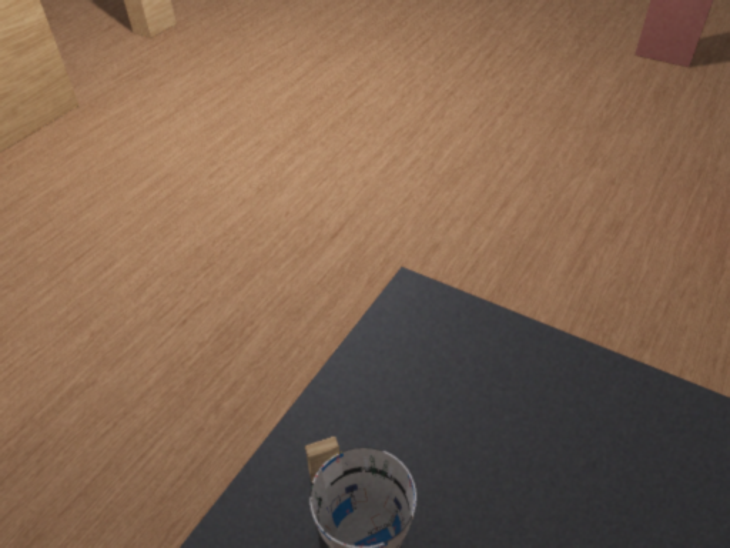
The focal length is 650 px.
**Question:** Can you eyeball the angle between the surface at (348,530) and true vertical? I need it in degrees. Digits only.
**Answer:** 90

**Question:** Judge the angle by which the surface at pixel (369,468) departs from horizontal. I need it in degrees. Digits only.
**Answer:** 82

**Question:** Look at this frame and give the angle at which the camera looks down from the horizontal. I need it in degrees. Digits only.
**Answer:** 45

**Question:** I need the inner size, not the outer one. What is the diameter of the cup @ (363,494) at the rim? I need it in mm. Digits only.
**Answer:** 97

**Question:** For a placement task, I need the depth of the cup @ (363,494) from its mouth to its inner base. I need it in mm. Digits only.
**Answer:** 99

